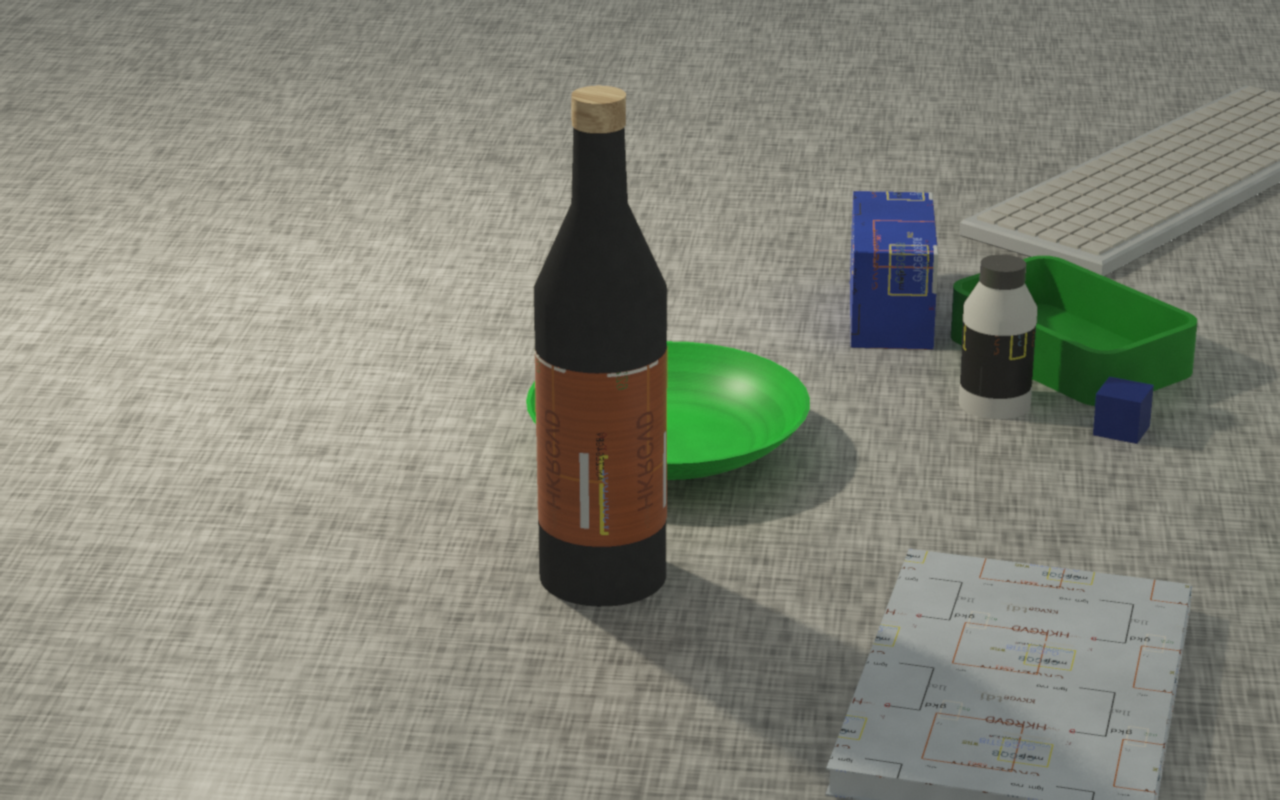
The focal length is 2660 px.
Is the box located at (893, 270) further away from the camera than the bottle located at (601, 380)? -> yes
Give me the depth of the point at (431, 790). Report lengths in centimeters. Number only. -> 138
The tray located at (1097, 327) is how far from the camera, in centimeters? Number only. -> 191
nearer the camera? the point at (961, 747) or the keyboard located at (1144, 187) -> point at (961, 747)
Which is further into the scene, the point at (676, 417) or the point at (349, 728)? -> point at (676, 417)
